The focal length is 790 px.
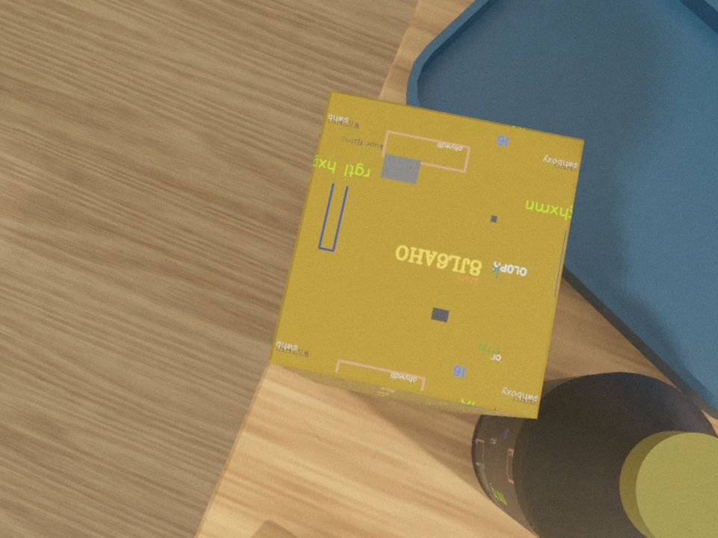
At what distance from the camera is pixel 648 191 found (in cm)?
39.3

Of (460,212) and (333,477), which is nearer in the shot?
(460,212)

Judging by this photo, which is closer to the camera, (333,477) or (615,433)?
(615,433)

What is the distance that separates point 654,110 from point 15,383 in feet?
3.197

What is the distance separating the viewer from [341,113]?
199 millimetres

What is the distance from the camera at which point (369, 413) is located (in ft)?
1.244

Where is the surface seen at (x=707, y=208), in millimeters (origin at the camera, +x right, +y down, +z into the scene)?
(172, -30, 392)

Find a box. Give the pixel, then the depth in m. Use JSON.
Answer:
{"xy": [428, 258], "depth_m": 0.193}

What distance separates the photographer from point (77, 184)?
1.155 m

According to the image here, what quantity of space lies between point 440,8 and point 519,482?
258mm

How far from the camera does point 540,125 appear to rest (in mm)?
400

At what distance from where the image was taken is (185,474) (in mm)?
1084

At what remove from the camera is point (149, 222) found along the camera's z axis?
1.144 meters

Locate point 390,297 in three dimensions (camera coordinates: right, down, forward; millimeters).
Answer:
(8, 7, 191)

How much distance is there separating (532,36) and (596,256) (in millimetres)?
118

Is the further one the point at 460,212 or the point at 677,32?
the point at 677,32

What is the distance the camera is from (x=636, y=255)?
1.273 feet
